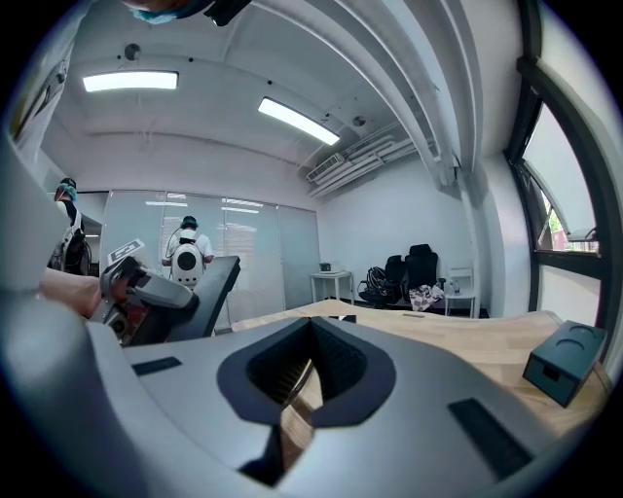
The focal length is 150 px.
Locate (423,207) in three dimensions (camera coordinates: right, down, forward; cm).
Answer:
(189.6, -64.4, 208.2)

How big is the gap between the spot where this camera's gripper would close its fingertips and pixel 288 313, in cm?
92.5

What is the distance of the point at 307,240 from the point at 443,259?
282.6cm

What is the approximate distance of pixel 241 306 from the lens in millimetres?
2503

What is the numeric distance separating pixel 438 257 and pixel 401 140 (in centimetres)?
197.6

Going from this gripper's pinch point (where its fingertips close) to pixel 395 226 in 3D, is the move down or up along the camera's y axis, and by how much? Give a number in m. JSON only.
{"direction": "up", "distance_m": 0.417}

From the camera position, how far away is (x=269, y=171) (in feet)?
10.395

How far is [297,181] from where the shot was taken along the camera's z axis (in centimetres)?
364.2

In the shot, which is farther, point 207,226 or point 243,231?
point 243,231

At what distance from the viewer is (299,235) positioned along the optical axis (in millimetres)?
3511

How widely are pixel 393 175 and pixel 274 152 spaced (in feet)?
8.342

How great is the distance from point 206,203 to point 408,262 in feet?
12.047

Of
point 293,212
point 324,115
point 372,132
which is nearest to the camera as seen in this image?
point 324,115

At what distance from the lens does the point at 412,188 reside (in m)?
2.218

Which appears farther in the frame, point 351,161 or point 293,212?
point 293,212

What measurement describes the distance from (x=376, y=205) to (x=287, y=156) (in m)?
2.249

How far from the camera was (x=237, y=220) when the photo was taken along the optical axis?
2.664 meters

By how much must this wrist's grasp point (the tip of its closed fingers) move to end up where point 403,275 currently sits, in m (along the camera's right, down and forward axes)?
(1.473, 0.421, 1.985)

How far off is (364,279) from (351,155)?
8.358ft

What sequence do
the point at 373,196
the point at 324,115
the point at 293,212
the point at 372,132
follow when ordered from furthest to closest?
1. the point at 293,212
2. the point at 373,196
3. the point at 372,132
4. the point at 324,115

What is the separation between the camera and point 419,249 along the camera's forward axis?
2.075 m

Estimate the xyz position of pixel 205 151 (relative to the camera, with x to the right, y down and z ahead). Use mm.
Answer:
(-2124, -1917, 2295)

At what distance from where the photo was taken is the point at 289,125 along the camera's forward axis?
2.242 metres

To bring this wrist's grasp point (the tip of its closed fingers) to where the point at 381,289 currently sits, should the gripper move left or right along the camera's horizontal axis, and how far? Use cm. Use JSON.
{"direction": "right", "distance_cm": 107.1}

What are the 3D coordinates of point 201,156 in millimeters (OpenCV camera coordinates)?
(-2172, -1778, 2239)

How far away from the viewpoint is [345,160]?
2.670m

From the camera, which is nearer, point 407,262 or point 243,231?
point 407,262
